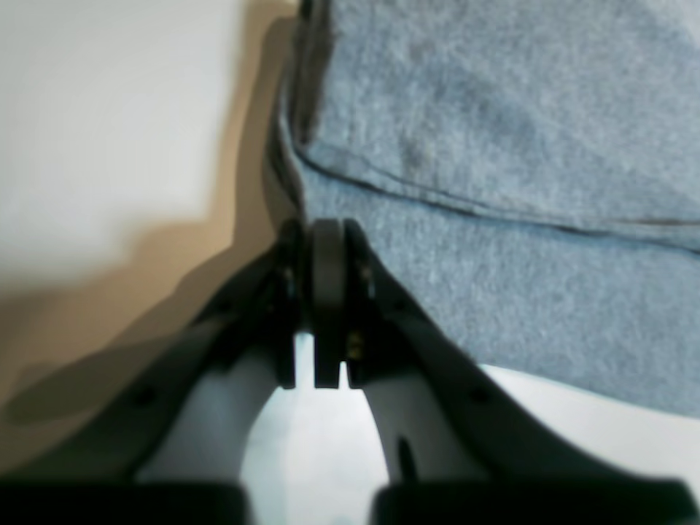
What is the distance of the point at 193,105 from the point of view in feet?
0.385

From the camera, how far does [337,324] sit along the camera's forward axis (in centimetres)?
9.7

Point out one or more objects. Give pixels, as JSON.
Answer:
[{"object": "grey fabric", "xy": [536, 182]}]

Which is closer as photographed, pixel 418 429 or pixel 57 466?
pixel 57 466

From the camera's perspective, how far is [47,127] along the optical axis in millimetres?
102

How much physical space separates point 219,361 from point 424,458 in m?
0.040

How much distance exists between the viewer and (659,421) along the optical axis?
0.616 ft

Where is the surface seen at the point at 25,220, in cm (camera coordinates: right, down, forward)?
(-8.8, -1.1, 9.9)

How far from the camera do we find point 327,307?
0.313 feet

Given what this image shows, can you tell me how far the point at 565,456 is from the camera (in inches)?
2.19

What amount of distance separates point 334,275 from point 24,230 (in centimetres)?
8.5

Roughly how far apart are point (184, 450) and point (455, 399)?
4.3 centimetres

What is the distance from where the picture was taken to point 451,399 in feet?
0.210

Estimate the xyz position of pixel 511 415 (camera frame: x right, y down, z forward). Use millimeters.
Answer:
(24, 23, 62)

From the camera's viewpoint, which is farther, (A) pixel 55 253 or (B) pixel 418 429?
(A) pixel 55 253

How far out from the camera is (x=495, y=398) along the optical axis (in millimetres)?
65

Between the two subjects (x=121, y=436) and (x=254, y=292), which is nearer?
(x=121, y=436)
